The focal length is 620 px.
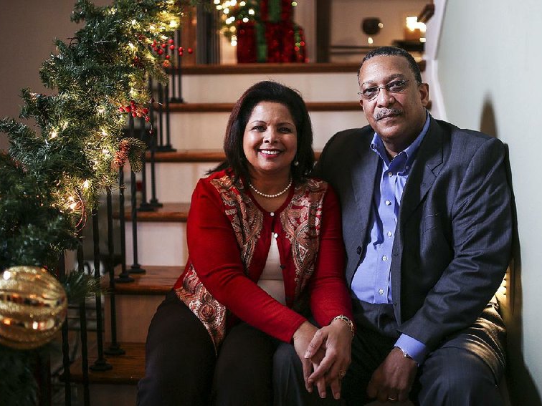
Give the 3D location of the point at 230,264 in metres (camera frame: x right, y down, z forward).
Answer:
(-0.11, 0.17, 1.69)

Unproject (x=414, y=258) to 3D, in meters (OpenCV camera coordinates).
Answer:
(0.38, 0.15, 1.67)

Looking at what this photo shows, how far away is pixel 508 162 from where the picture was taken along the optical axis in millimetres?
1671

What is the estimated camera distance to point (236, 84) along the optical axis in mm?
3362

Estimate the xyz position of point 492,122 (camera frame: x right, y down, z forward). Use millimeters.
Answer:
(651, -238, 1844)

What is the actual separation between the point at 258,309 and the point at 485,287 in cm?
58

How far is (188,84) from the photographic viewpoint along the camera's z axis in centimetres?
338

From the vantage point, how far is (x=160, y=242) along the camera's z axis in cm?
242

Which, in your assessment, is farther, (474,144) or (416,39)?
(416,39)

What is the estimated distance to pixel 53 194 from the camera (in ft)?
4.77

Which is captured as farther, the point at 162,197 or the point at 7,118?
the point at 162,197

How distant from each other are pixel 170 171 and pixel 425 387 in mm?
1539

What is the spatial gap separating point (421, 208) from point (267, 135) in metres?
0.48

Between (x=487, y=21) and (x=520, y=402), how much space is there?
1.10m

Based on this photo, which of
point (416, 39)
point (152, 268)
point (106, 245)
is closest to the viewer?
point (152, 268)

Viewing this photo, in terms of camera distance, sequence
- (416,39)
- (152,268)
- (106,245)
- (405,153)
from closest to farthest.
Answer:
(405,153)
(152,268)
(106,245)
(416,39)

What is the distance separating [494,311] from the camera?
5.73 feet

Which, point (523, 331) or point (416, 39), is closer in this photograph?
point (523, 331)

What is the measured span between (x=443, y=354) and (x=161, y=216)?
123cm

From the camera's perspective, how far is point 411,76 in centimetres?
175

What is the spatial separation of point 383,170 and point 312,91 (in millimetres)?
1600

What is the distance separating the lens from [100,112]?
1.64m

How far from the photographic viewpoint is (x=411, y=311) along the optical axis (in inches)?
65.7
